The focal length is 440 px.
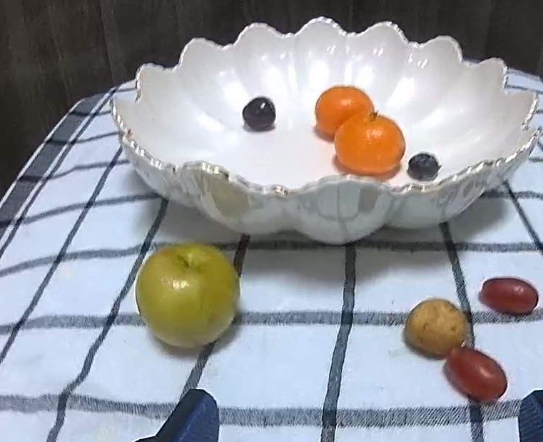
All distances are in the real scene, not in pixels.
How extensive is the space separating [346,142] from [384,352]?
14.2cm

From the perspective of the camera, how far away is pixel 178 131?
1.066ft

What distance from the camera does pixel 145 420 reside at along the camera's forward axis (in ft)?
0.564

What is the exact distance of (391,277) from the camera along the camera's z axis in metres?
0.226

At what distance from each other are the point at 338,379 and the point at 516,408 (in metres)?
0.081

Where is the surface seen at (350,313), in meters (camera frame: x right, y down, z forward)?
(0.038, 0.045, 0.209)

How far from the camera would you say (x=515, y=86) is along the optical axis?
0.417 metres

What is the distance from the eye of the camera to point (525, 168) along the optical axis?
29.6 cm

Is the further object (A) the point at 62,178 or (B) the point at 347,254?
(A) the point at 62,178

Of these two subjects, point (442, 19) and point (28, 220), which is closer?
point (28, 220)

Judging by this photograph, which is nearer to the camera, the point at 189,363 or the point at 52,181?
the point at 189,363

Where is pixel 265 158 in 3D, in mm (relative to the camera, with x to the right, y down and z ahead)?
(-5, -45, 315)

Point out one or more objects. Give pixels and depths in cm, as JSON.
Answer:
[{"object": "green apple", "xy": [188, 294], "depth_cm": 17.9}, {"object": "white scalloped bowl", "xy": [203, 198], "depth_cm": 20.5}]

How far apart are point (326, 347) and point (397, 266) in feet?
0.217

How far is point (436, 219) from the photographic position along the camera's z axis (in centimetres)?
21.5

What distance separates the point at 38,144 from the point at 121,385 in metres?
0.437

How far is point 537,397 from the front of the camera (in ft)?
0.291

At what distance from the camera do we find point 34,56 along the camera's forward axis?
1.475 feet
